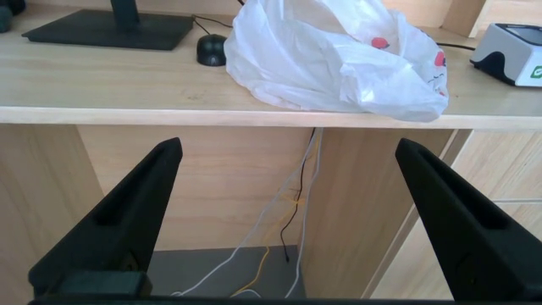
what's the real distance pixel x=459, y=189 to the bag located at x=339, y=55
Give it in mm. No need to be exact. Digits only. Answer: 151
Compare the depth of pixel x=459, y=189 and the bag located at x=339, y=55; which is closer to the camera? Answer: pixel x=459, y=189
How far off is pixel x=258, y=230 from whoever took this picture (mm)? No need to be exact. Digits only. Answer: 1075
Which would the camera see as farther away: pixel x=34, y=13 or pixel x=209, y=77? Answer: pixel x=34, y=13
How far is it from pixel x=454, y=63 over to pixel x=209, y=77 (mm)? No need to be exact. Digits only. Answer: 417
